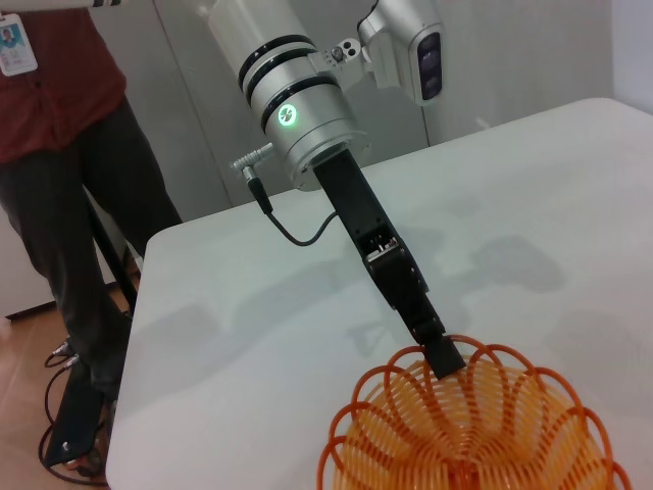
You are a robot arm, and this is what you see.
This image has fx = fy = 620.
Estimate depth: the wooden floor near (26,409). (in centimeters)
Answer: 166.6 cm or so.
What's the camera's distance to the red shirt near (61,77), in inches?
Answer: Close to 44.1 in.
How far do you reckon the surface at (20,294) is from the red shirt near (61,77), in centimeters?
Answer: It comes to 121.0 cm.
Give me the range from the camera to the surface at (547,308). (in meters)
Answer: Estimated at 0.476 m.
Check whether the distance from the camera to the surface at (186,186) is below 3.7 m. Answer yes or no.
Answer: Yes.
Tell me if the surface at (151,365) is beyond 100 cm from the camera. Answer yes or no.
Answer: No.
